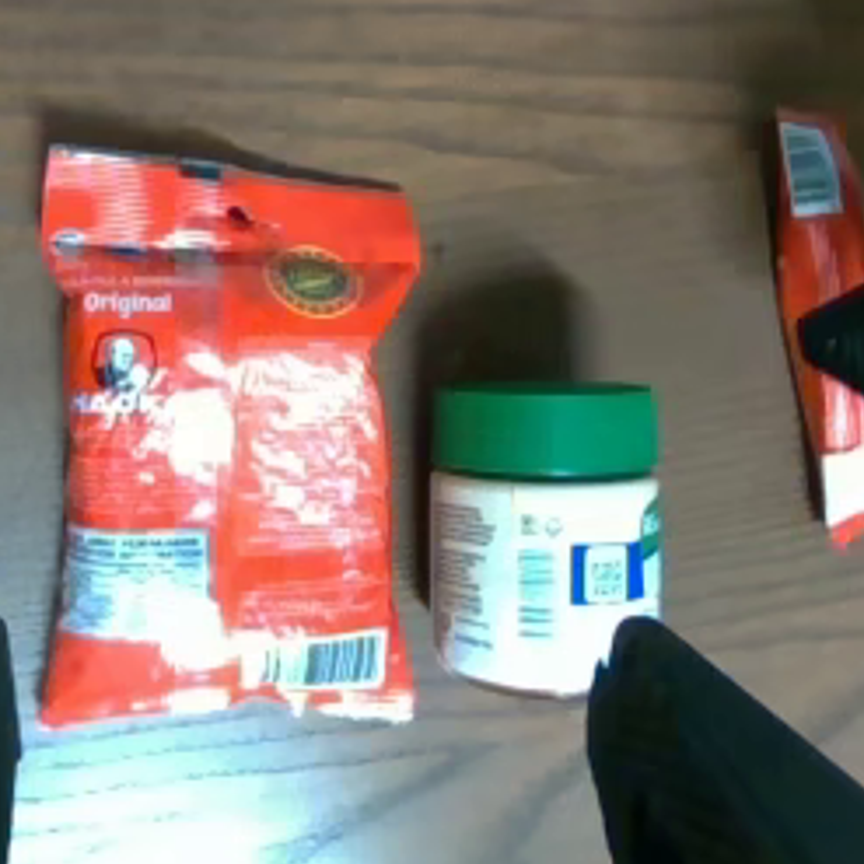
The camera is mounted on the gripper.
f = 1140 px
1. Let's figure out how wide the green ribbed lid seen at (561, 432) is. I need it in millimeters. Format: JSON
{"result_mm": 25}
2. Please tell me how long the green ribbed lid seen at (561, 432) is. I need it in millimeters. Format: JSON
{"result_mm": 64}
